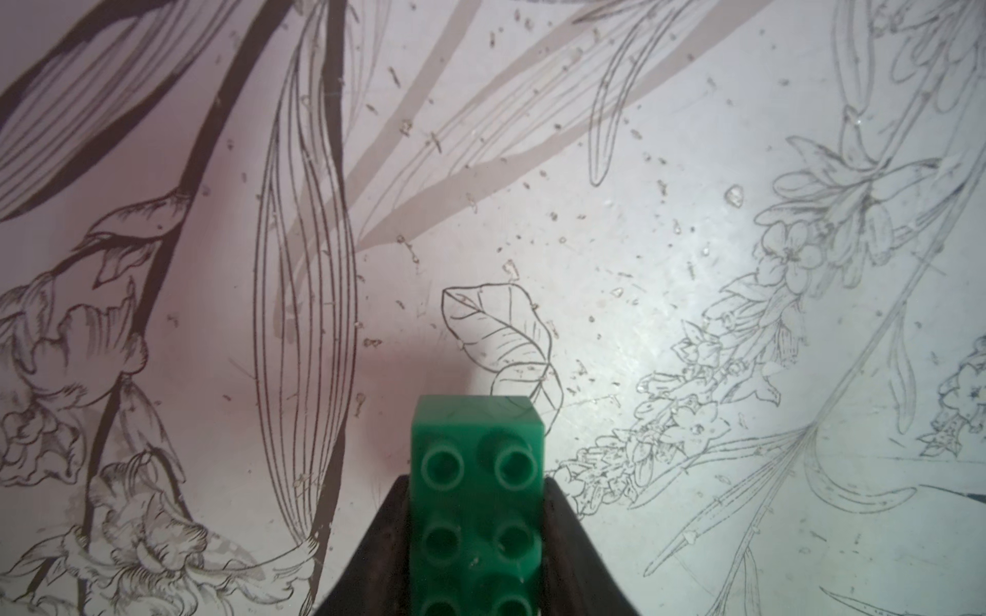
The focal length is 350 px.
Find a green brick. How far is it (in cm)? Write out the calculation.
Location: (477, 437)
Opposite edges: (411, 505), (542, 506)
Apparent size = √((542 - 411)² + (506 - 505)²) = 131 px
Physical size ≈ 3.1 cm
Distance from the camera = focal length · physical size / apparent size = 350 · 3.1 / 131 = 8.3 cm
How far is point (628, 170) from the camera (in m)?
0.105
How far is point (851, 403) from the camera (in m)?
0.123
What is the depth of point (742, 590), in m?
0.143
